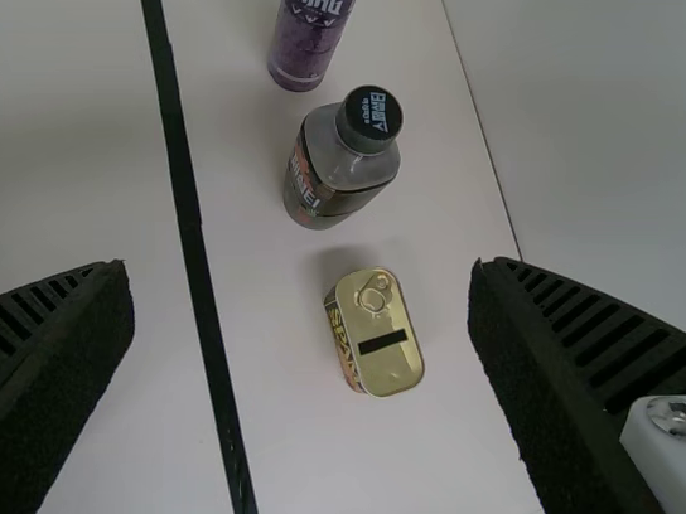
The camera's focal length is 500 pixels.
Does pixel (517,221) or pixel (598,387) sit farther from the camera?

pixel (517,221)

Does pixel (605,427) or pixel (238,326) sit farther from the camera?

pixel (238,326)

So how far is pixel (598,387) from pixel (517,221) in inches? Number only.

18.1

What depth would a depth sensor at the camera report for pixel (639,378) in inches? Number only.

2.8

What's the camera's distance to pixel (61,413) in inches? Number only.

3.1

